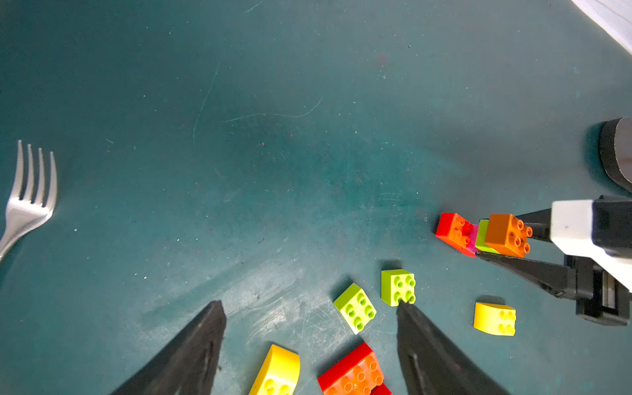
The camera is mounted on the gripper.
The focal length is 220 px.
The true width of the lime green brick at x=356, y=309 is 0.03 m.
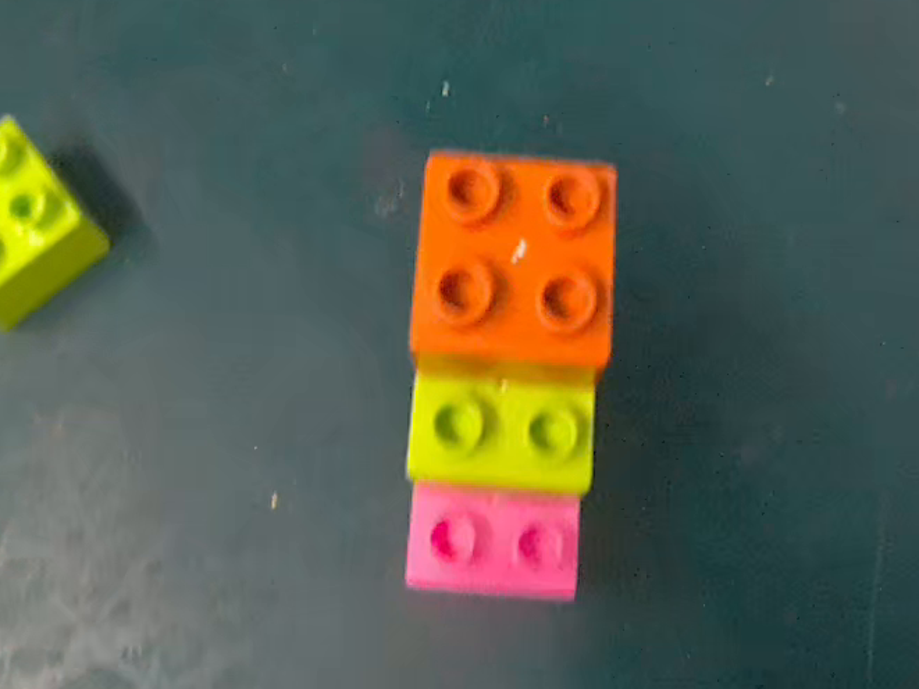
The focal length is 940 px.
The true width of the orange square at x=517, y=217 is 0.03 m.
